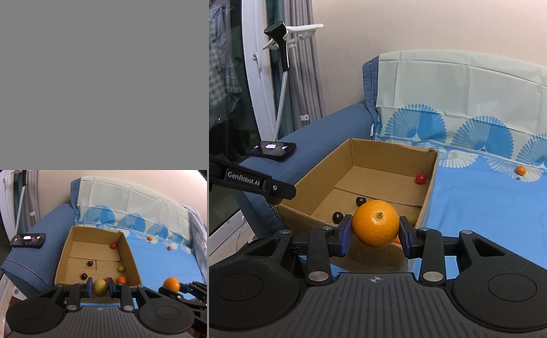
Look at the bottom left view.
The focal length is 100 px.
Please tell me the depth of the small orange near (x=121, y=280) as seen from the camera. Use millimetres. 382 mm
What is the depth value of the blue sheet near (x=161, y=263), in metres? 0.589 m
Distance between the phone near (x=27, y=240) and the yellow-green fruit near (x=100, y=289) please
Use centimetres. 33.8 cm
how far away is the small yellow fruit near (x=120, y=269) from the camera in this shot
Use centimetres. 44.4 cm
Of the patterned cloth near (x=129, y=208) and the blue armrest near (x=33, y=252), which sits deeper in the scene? the patterned cloth
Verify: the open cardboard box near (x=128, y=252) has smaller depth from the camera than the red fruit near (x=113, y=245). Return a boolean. true
